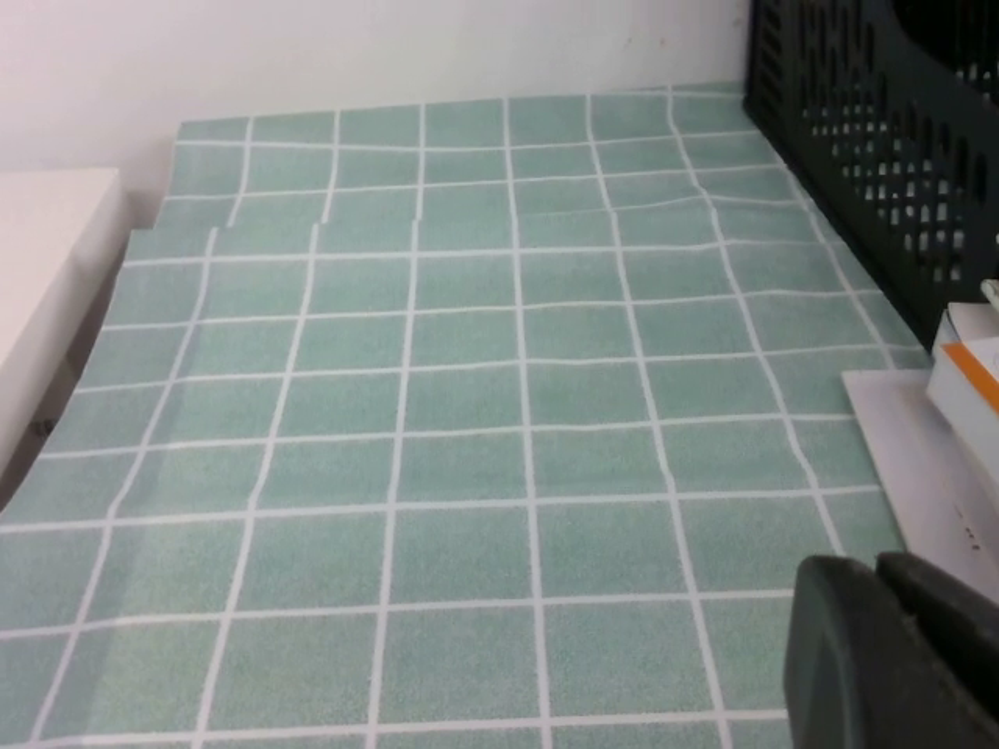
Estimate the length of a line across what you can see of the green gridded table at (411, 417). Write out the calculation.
Actual size ≈ 30.4 cm
Edges: (61, 417), (851, 417)
Apparent size = 851 - 61 = 790 px
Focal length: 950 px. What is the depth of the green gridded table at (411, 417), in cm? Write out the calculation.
Distance from the camera = focal length · actual size / apparent size = 950 · 30.4 / 790 = 36.6 cm
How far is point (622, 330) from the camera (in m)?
0.40
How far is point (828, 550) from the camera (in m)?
0.31
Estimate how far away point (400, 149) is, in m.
0.54
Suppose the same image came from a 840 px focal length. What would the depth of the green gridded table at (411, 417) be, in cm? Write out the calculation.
Distance from the camera = focal length · actual size / apparent size = 840 · 30.4 / 790 = 32.3 cm
